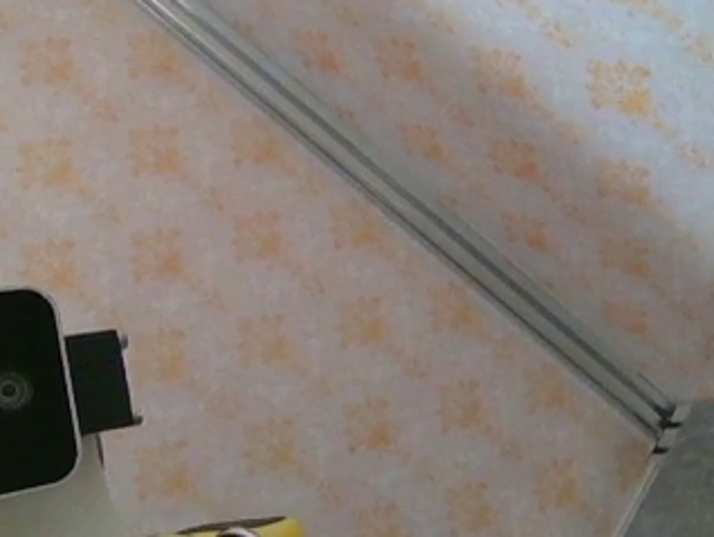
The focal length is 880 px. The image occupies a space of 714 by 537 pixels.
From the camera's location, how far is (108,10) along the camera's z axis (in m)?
0.802

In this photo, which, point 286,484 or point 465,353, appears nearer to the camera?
point 286,484

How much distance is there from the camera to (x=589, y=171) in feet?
2.207

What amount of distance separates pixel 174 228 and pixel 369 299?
0.632 feet

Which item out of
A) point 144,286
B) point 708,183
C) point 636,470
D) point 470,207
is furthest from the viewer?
point 636,470

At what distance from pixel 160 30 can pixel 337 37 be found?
0.191 meters

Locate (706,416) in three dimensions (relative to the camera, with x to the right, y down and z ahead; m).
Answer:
(0.308, 0.131, 0.779)

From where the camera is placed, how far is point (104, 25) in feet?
2.618

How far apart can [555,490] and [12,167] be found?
1.913 ft

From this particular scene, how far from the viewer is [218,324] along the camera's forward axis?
77.8cm

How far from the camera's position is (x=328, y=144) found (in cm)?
82.4

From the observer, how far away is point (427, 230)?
840 millimetres

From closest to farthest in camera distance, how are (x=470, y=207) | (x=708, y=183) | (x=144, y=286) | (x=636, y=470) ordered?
1. (x=708, y=183)
2. (x=144, y=286)
3. (x=470, y=207)
4. (x=636, y=470)

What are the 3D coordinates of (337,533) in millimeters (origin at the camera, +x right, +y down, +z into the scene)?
(-17, 234, 774)

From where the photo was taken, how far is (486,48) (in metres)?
0.634

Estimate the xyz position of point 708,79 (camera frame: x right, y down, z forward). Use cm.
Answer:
(21.3, -11.4, 53.7)

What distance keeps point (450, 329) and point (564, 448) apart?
16.4cm

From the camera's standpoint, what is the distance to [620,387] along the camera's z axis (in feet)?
2.853

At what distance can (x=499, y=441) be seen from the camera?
0.841 metres

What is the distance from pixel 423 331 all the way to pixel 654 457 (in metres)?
0.248

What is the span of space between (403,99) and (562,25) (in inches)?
7.72

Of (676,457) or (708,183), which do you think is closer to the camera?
(708,183)

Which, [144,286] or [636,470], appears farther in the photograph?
[636,470]
